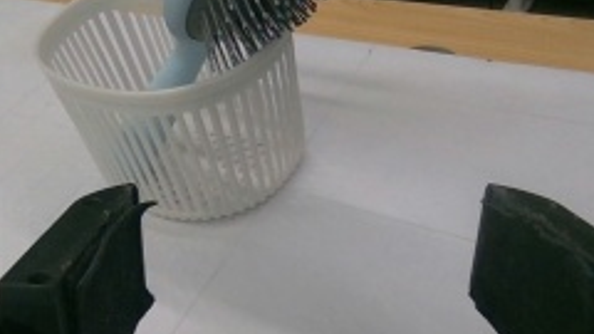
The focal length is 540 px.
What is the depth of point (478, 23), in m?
0.419
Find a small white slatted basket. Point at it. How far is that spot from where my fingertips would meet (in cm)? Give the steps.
Where the fingertips would meet: at (308, 238), depth ≈ 11.2 cm
Small white slatted basket: at (199, 139), depth ≈ 24.7 cm
Ahead = object depth − fingertip depth = 24.7 − 11.2 = 13.5 cm
Right of the fingertips ≈ -4.0 cm
Down from the fingertips ≈ -3.8 cm
Distance = √(ahead² + right² + down²) = √(13.5² + (-4.0)² + (-3.8)²) = 14.6 cm
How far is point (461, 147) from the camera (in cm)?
30.3
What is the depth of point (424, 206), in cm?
28.0
